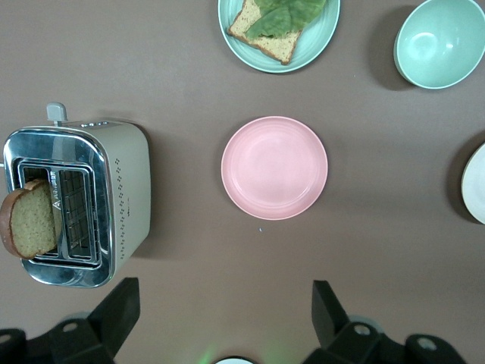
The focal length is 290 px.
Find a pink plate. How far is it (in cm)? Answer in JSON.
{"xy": [275, 166], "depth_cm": 56.8}
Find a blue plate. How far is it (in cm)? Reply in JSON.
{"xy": [315, 37], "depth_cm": 49.8}
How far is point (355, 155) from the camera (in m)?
0.555
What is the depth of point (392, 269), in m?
0.612
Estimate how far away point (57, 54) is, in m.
0.535
